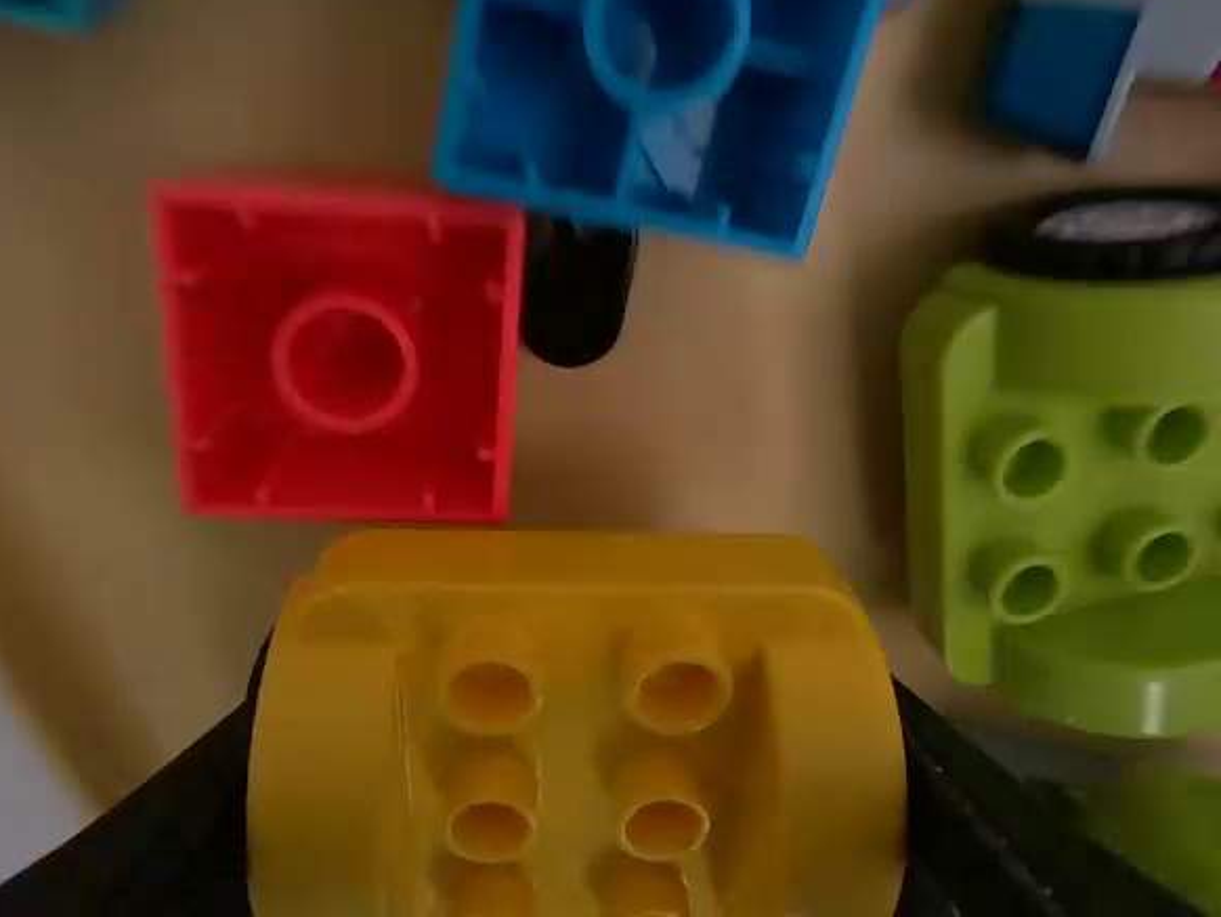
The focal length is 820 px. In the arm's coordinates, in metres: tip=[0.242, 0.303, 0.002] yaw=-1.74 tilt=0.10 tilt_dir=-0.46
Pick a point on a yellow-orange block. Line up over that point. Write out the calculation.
Yellow-orange block: at (515, 722)
Going straight down, the gripper lands at: (571, 718)
Error right in the image ~ -0.005 m
Error up in the image ~ 0.015 m
Image right, in the arm's axes = (cos(yaw), sin(yaw)) = (cos(-1.74), sin(-1.74)) = (-0.168, -0.986)
Image up, in the arm's axes = (-sin(yaw), cos(yaw)) = (0.986, -0.168)
Move = error right * image right + error up * image up = -0.005 * (-0.168, -0.986) + 0.015 * (0.986, -0.168) = (0.016, 0.002) m
New position = tip + move = (0.242, 0.303) + (0.016, 0.002) = (0.258, 0.305) m
Length of the move = sqrt(0.016**2 + 0.002**2) = 0.016 m
Already lined up (within 0.02 m)? 0.016 < 0.02, so yes
